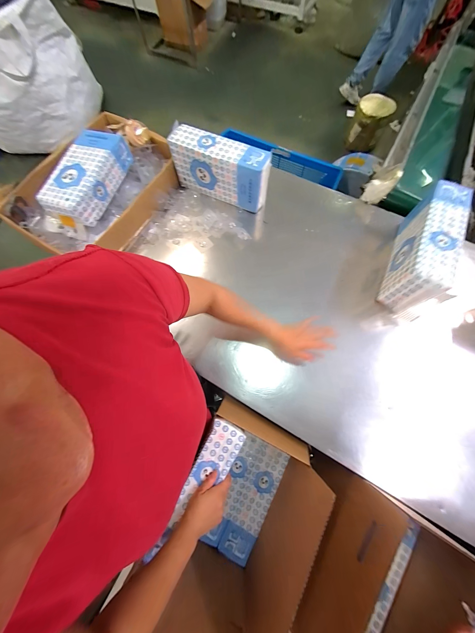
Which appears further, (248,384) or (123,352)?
(248,384)

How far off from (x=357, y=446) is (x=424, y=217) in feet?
2.019

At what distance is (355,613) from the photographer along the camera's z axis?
351mm

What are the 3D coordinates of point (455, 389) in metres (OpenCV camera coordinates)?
(0.607, 0.204, 0.600)

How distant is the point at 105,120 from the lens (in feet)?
2.656

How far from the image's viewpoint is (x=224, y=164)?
25.36 inches

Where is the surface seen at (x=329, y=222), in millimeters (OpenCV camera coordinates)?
(370, -381, 867)

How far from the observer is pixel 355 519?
1.494 feet

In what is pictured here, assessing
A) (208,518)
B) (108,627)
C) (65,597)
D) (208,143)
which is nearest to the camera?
(65,597)

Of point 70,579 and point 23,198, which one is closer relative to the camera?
point 70,579

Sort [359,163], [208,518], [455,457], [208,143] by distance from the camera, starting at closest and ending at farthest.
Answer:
[208,518] < [455,457] < [208,143] < [359,163]

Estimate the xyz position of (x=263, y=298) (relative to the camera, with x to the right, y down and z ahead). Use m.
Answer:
(0.085, -0.061, 0.710)

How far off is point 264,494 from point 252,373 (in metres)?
0.361

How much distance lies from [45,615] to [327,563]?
0.519 m

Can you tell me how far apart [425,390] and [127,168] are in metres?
1.184

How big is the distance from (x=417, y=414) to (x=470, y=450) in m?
0.134

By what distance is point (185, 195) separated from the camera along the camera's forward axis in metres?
0.789

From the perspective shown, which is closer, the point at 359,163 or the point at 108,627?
the point at 108,627

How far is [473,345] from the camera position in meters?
0.649

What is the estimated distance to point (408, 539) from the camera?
57.9cm

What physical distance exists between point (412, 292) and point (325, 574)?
0.651 m

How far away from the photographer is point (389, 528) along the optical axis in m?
0.389

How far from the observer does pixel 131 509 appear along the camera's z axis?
23.0 cm
